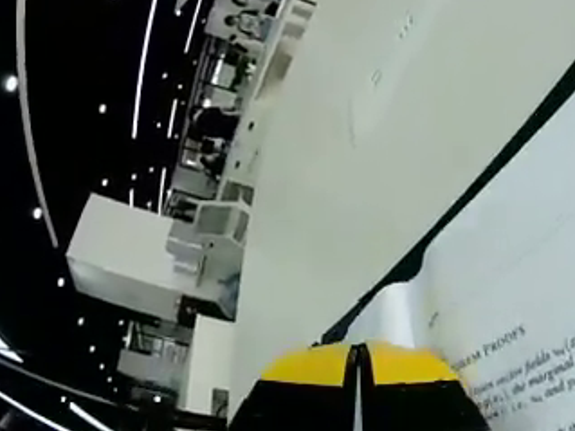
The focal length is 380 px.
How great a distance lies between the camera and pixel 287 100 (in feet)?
2.229

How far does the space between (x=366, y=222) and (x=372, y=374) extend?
0.398 ft

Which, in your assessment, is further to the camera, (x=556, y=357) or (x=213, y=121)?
(x=213, y=121)

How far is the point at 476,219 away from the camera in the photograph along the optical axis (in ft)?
0.314

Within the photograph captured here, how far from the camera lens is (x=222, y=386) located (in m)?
1.807

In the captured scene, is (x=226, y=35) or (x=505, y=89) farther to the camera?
(x=226, y=35)

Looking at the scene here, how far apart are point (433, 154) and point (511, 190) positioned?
0.070 meters

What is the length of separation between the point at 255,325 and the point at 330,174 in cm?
23.6

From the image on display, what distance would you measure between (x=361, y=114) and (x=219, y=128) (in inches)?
178.95

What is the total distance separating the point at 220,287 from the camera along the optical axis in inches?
163.00

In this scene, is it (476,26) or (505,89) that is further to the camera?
(476,26)

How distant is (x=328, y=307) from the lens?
0.740 ft

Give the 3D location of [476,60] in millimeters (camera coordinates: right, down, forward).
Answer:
(76, -63, 132)

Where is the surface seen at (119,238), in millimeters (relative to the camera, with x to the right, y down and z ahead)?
(-2028, 312, 4278)

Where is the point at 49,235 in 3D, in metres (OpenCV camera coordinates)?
(-2.825, 0.295, 3.860)

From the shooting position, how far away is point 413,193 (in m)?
0.160

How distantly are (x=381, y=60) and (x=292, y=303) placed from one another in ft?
0.660

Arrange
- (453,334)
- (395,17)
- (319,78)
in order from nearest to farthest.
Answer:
(453,334), (395,17), (319,78)

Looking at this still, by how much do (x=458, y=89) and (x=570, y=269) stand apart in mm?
104

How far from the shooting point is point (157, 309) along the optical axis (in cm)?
446.7

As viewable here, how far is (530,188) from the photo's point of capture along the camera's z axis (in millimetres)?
78

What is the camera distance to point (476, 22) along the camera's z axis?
13.5 centimetres

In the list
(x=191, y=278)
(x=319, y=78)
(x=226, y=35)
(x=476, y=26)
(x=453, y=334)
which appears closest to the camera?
(x=453, y=334)
